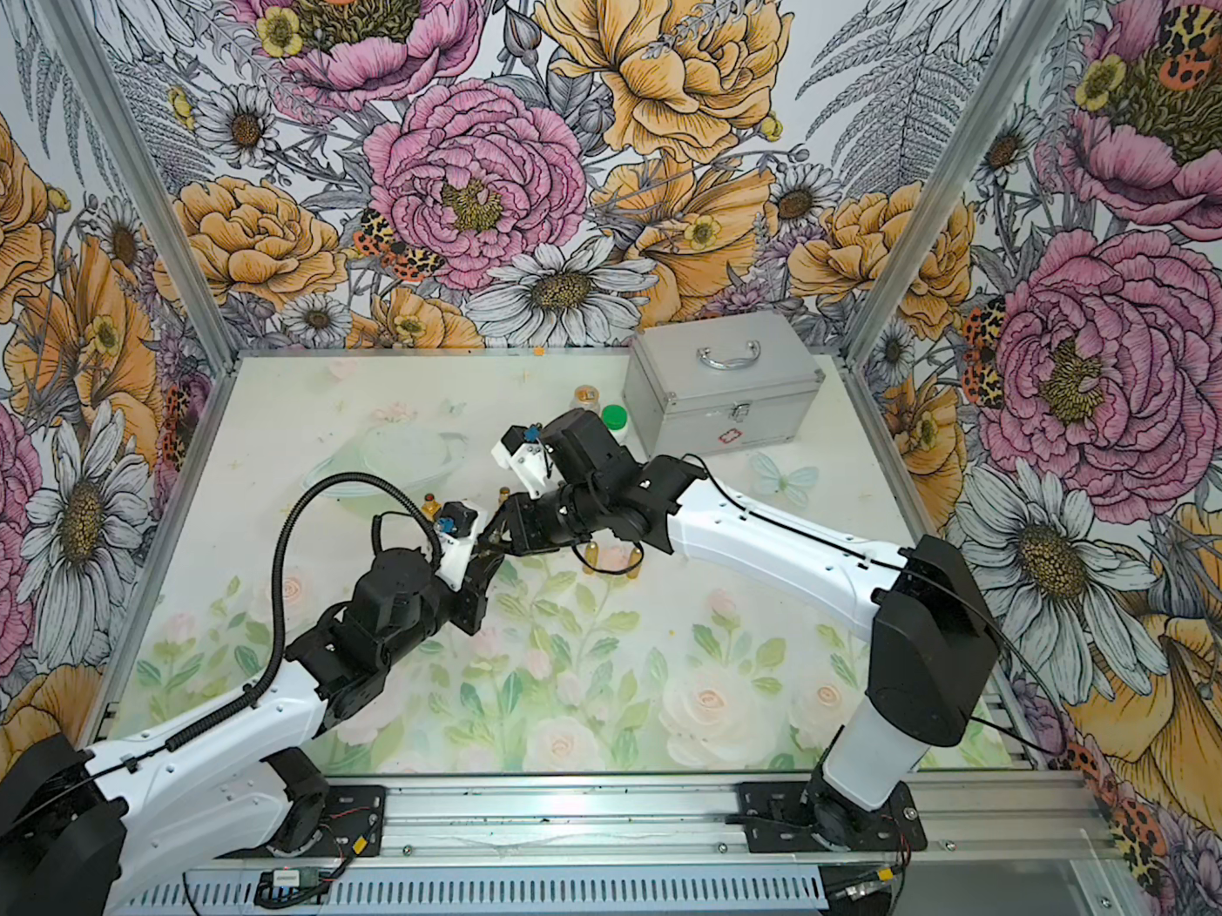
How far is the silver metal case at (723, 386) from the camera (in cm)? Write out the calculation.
Edges: (723, 319), (723, 452)
Actual span ≈ 21.3 cm
Apparent span = 452 - 319 = 133 px
Focal length ≈ 660 px
Distance = focal length × actual span / apparent span = 660 × 21.3 / 133 = 105.7 cm
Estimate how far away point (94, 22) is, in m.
0.84
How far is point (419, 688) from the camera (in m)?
0.86
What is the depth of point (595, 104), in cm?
92.6
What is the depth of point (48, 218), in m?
0.81
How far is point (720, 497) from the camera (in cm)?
57.6
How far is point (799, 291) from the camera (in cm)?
117.6
